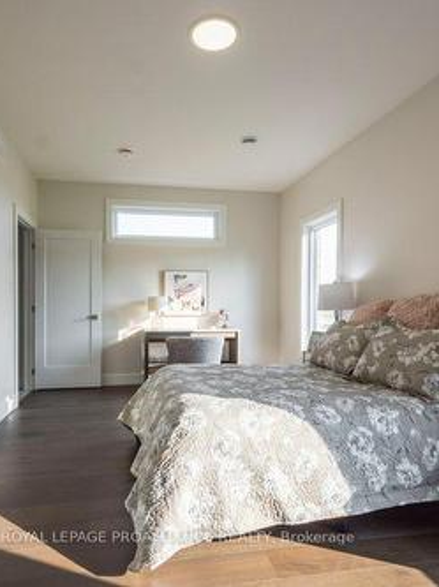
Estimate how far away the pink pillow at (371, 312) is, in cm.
301.0
